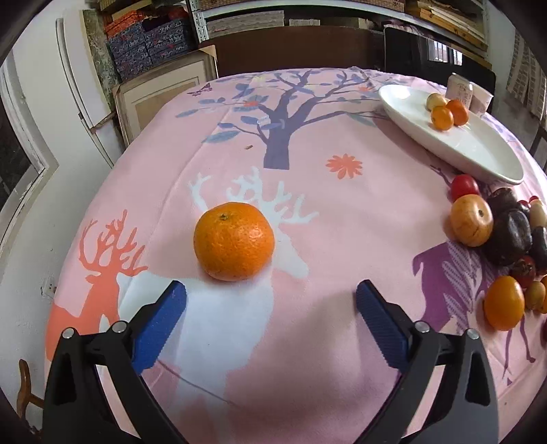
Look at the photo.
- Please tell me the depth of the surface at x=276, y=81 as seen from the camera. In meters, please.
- 0.361 meters
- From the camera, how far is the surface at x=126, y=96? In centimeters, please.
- 82.0 centimeters
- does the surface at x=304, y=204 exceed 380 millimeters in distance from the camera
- No
